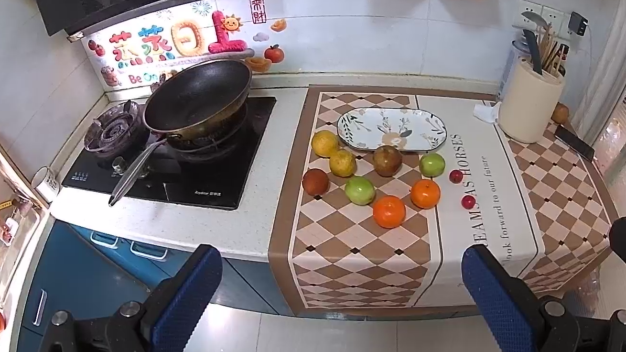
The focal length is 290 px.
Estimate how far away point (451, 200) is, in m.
0.61
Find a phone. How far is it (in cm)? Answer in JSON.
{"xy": [586, 151], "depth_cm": 68.1}
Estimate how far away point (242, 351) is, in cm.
102.6
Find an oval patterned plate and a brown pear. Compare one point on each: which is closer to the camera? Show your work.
Oval patterned plate: at (363, 127), depth ≈ 76.2 cm
Brown pear: at (387, 160), depth ≈ 62.8 cm
Comparison: 62.8 < 76.2
Closer to the camera: brown pear
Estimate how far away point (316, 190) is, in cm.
61.5
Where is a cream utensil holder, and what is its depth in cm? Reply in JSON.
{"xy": [530, 99], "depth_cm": 63.6}
